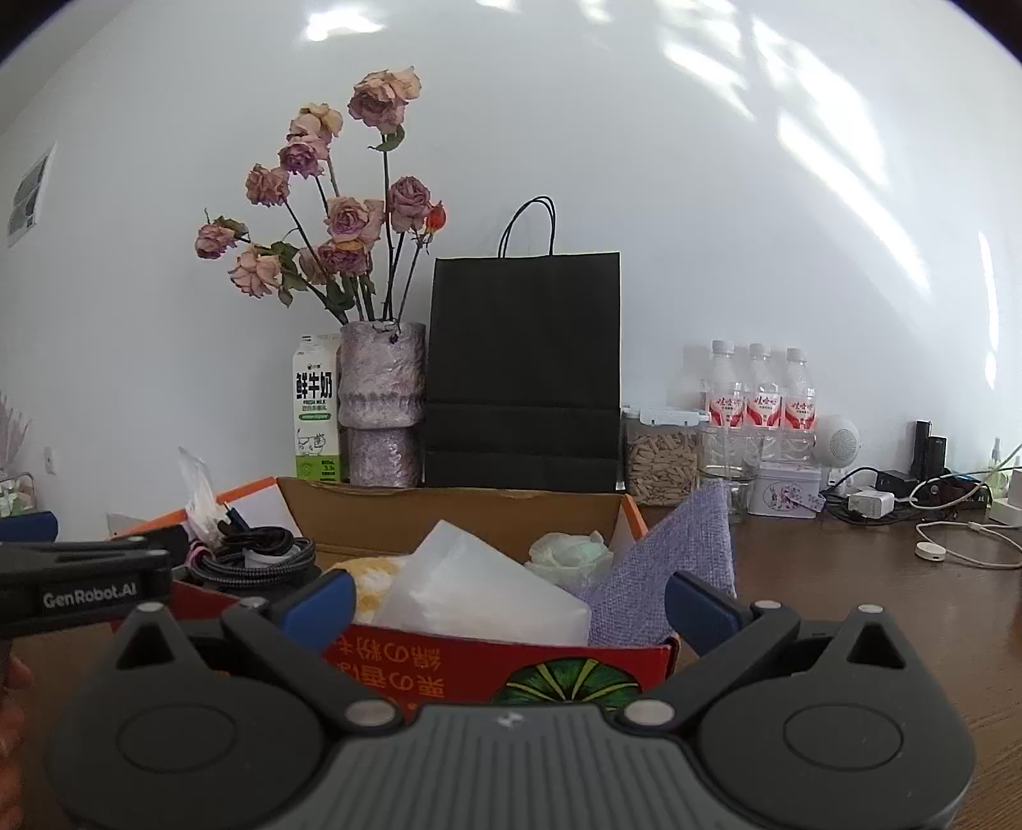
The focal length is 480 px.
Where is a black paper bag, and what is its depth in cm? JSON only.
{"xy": [523, 370], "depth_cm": 60.1}
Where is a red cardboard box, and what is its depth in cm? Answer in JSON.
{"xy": [413, 670], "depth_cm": 17.0}
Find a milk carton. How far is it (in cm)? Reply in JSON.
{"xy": [317, 378], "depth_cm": 66.2}
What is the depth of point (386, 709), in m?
0.057
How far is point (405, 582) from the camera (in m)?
0.175
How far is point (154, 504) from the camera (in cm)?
88.1
